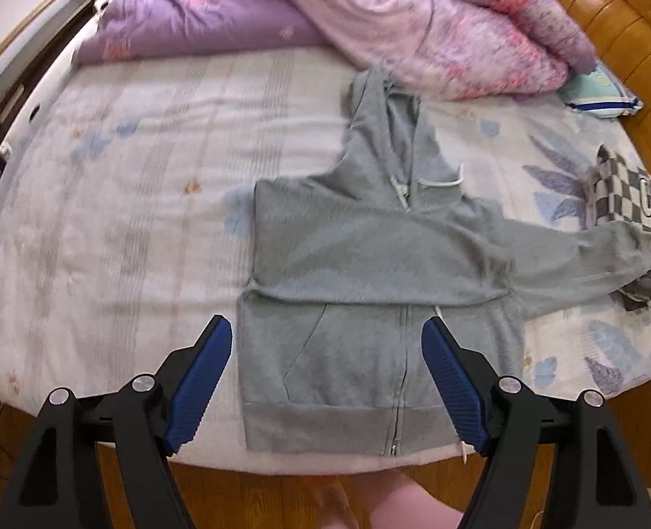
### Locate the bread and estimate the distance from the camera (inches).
I can't find the bread in this picture.

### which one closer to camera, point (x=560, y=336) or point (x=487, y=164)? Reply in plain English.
Out of point (x=560, y=336) and point (x=487, y=164), closest to the camera is point (x=560, y=336).

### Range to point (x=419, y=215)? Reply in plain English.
In this image, the depth of point (x=419, y=215) is roughly 20.8 in.

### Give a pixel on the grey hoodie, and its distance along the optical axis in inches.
(x=378, y=257), 19.7 in

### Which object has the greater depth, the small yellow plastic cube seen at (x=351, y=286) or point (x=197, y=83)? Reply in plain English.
I don't see any small yellow plastic cube in this image.

